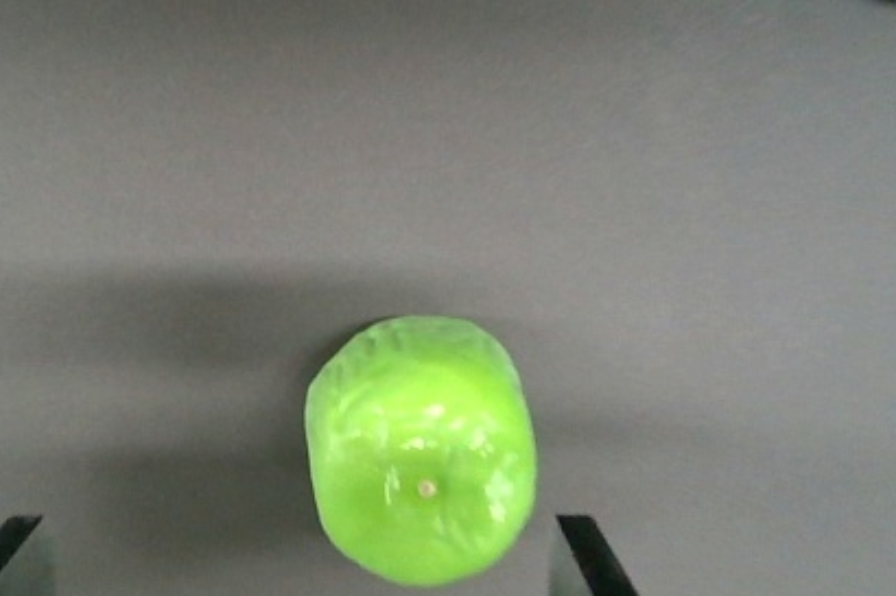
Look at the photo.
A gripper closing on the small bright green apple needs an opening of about 2.3 inches.
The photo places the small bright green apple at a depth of 8.5 inches.
